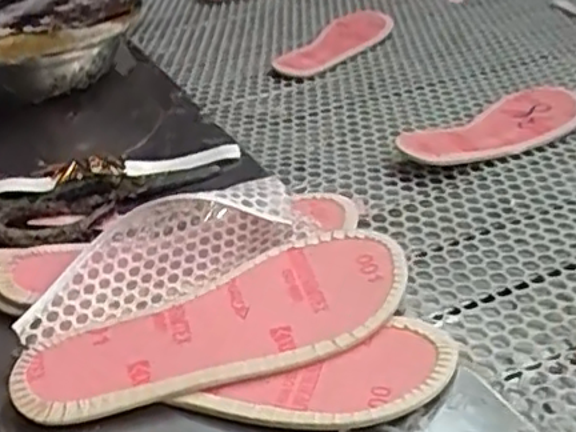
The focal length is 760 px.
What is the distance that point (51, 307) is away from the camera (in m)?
0.457

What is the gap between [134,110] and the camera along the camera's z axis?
0.761m

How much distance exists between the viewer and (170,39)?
3.227ft

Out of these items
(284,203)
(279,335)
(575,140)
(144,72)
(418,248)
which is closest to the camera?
(279,335)

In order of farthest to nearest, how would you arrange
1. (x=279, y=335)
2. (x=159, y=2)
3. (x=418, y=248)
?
(x=159, y=2) > (x=418, y=248) > (x=279, y=335)

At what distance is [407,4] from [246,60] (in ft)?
0.795

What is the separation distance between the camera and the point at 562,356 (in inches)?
18.70

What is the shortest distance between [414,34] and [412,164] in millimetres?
407

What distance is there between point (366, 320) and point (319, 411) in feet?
0.227

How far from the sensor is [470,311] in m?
0.519

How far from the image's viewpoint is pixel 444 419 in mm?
405

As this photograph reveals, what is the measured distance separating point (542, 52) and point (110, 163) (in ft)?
1.768

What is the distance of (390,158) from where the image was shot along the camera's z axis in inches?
27.72

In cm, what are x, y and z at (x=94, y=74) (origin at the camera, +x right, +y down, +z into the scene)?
(-20.1, -14.7, 77.8)

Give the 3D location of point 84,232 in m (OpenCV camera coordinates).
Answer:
(-0.151, 0.012, 0.560)

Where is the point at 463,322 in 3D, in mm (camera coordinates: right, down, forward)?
(117, 71, 511)

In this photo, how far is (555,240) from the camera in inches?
23.19

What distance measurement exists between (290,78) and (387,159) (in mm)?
209

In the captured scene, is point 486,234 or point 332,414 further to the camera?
point 486,234

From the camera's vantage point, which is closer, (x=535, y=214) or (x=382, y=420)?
(x=382, y=420)

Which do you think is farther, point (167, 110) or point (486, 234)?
point (167, 110)

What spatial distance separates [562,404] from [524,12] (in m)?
0.759

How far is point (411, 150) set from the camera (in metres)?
0.684
